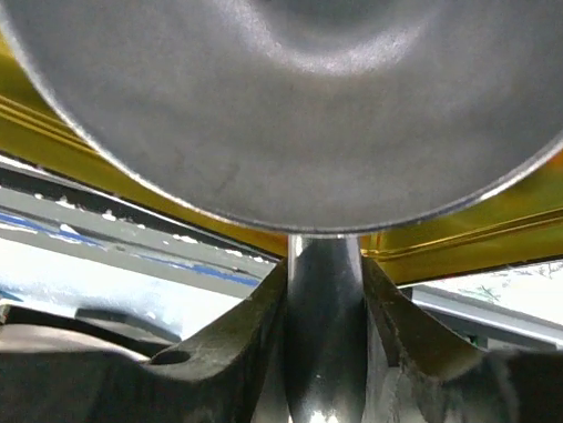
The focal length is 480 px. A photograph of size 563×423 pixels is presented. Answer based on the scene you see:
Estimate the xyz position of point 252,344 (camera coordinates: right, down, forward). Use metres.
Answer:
(-0.005, 0.022, 0.081)

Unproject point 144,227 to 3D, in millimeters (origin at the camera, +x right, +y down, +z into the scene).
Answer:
(-88, 10, 320)

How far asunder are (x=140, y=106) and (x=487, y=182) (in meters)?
0.059

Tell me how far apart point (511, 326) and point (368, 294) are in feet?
1.145

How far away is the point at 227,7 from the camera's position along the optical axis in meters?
0.095

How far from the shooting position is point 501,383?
32 millimetres

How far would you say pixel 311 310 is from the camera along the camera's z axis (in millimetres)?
107

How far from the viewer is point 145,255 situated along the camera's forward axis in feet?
1.233

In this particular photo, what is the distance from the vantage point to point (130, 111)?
0.081 metres

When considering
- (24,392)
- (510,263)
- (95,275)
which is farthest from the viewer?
(95,275)

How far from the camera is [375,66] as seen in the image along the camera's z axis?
0.097 meters

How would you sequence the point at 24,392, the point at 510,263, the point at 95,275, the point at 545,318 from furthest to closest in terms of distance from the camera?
the point at 95,275 → the point at 545,318 → the point at 510,263 → the point at 24,392

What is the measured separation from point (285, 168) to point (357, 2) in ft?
0.125

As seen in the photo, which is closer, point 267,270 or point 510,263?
point 510,263

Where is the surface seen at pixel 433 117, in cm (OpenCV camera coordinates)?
(2.9, -1.8, 8.8)

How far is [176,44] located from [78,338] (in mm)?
1015

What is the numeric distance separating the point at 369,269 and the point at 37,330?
1.044 metres

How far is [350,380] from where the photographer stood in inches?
4.25

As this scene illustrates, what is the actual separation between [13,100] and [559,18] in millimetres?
122

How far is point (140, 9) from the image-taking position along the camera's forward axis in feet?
0.275

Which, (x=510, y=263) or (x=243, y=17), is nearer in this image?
(x=243, y=17)

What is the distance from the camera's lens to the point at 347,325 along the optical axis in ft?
0.351

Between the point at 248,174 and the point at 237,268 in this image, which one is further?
the point at 237,268
